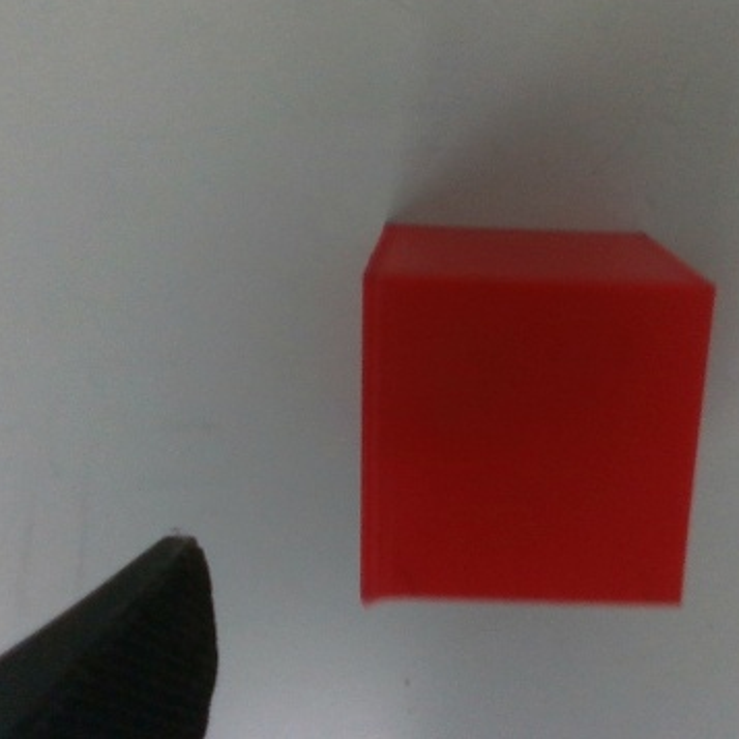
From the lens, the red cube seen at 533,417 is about 13.8 centimetres away.
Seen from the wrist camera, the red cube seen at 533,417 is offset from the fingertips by 0.6 centimetres right.
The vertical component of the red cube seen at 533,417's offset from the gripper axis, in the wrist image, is 1.6 centimetres up.
